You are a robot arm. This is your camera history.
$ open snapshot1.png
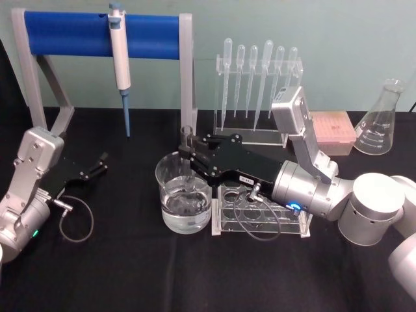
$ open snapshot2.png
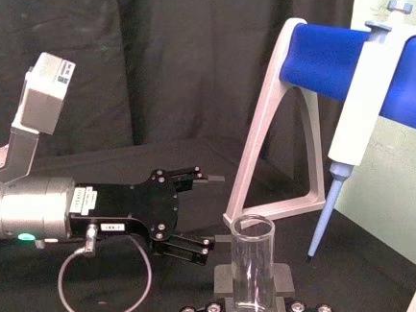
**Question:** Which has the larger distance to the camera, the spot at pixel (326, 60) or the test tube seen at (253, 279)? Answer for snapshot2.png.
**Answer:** The spot at pixel (326, 60).

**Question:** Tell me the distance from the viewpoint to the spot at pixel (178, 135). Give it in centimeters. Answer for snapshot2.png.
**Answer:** I'd say 84.1 centimeters.

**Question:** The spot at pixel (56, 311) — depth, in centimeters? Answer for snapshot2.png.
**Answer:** The depth is 38.3 centimeters.

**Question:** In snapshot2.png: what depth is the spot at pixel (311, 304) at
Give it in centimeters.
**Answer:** It's roughly 39.6 centimeters from the lens.

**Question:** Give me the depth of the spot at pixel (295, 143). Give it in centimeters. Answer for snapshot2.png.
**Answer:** The spot at pixel (295, 143) sits about 91.4 centimeters away.

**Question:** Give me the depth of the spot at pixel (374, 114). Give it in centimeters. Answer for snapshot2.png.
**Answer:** Its depth is about 31.0 centimeters.

